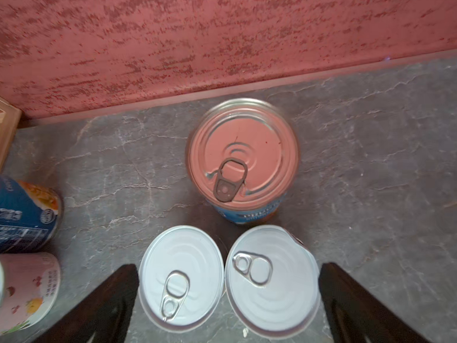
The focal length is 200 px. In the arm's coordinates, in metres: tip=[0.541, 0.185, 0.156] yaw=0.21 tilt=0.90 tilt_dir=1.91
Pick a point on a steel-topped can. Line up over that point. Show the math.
Steel-topped can: pixel (243, 145)
Spot straight below the gripper: (240, 269)
Error right in the picture: about 0.008 m
Error up in the picture: about 0.081 m
Picture right, in the arm's axes = (cos(yaw), sin(yaw)) = (cos(0.21), sin(0.21)) = (0.978, 0.208)
Picture up, in the arm's axes = (-sin(yaw), cos(yaw)) = (-0.208, 0.978)
Move = error right * picture right + error up * picture up = 0.008 * (0.978, 0.208) + 0.081 * (-0.208, 0.978) = (-0.009, 0.081) m
New position = tip + move = (0.541, 0.185) + (-0.009, 0.081) = (0.532, 0.266) m
Distance to move = sqrt((-0.009)^2 + 0.081^2) = 0.081 m
Lined up to begin with (within 0.02 m)? 0.081 >= 0.02, so no
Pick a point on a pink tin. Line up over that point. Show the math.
Pink tin: pixel (3, 288)
Spot straight below the gripper: (240, 269)
Error right in the picture: about -0.222 m
Error up in the picture: about -0.019 m
Picture right, in the arm's axes = (cos(yaw), sin(yaw)) = (cos(0.21), sin(0.21)) = (0.978, 0.208)
Picture up, in the arm's axes = (-sin(yaw), cos(yaw)) = (-0.208, 0.978)
Move = error right * picture right + error up * picture up = -0.222 * (0.978, 0.208) + (-0.019) * (-0.208, 0.978) = (-0.213, -0.065) m
New position = tip + move = (0.541, 0.185) + (-0.213, -0.065) = (0.328, 0.120) m
Distance to move = sqrt((-0.213)^2 + (-0.065)^2) = 0.223 m
Lined up to begin with (within 0.02 m)? 0.223 >= 0.02, so no
